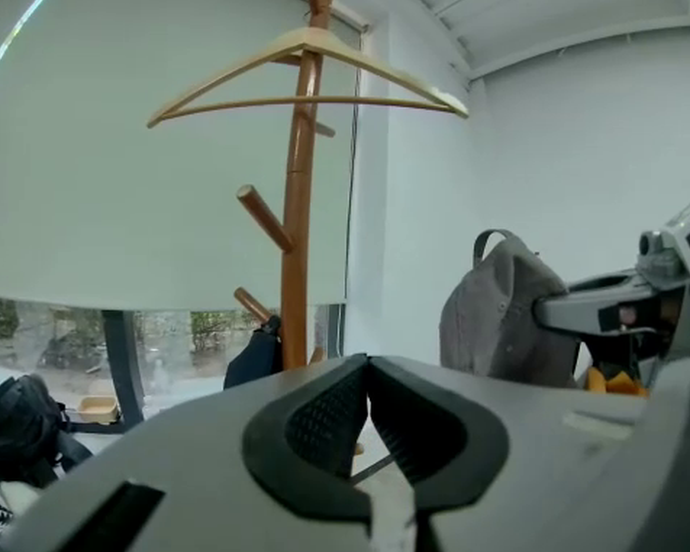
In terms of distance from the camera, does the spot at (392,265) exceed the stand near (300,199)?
Yes
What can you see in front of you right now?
I see a wooden coat stand with a hanger on it in front of a pale window blind, with bags around the room, part of a robot arm on the right and my own gripper in the foreground.
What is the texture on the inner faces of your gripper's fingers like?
They have a fine, bumpy grid-like texture.
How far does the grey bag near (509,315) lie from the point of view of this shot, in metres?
Approx. 0.155 m
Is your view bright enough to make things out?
Yes, the room is brightly lit, though the picture is a little soft.
